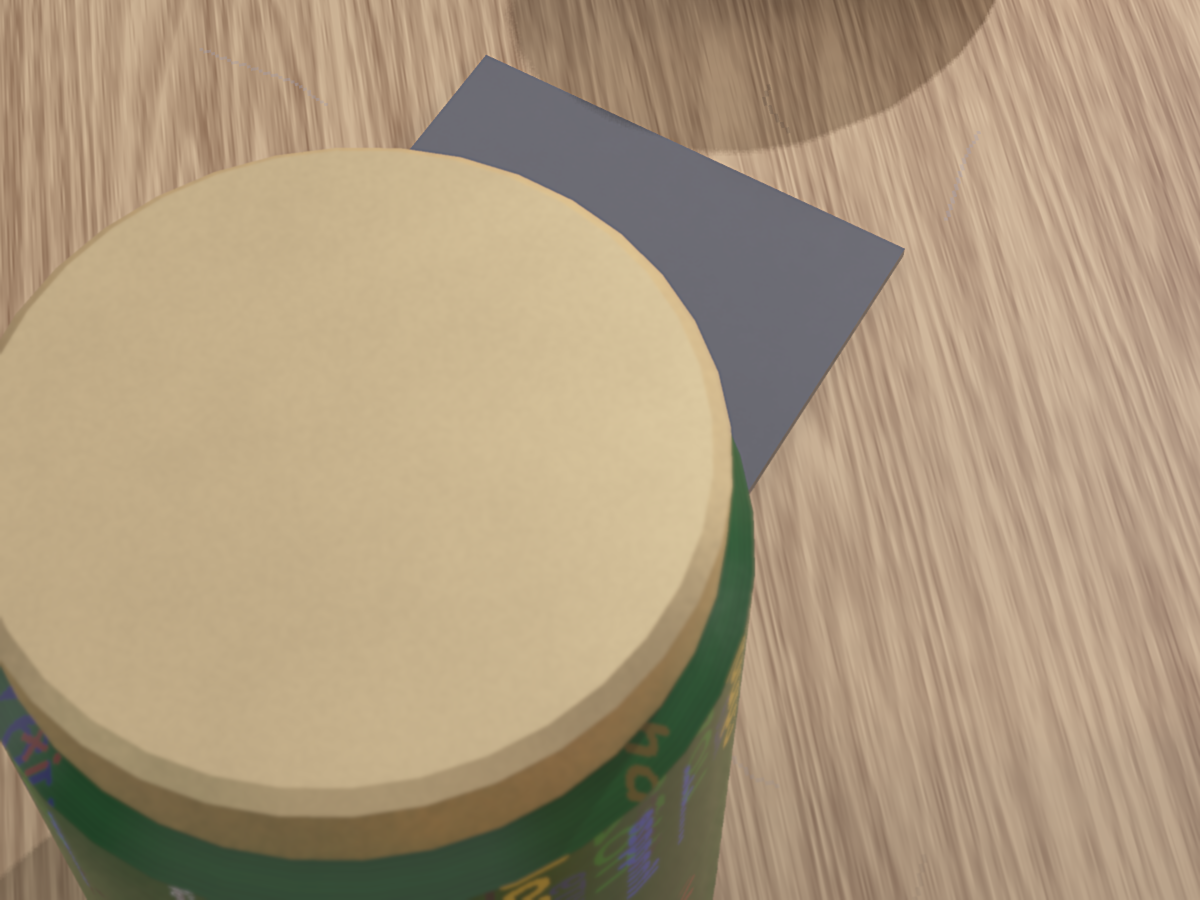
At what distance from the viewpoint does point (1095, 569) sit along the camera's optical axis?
36.1 centimetres

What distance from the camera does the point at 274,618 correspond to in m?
0.221

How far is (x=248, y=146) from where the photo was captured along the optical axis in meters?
0.404

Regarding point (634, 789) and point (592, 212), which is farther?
point (592, 212)

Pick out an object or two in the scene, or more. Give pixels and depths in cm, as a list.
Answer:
- jar (370,546): 22.5 cm

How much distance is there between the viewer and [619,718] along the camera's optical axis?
0.221 m

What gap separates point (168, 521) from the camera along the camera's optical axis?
0.743 ft

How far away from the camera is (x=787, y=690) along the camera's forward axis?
0.350 m

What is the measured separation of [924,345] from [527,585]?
17.4cm

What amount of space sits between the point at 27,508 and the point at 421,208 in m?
0.053

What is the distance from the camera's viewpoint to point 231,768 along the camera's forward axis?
0.213 meters

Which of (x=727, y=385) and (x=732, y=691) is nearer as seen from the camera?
(x=732, y=691)

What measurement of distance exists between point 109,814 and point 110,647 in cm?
2.0

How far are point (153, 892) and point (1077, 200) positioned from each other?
22.7 centimetres

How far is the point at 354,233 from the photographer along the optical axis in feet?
0.803

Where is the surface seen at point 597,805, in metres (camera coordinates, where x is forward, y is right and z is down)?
(0.230, 0.000, 0.036)

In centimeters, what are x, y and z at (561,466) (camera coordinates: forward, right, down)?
(23.0, -0.4, 0.2)

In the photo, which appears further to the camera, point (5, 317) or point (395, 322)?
point (5, 317)
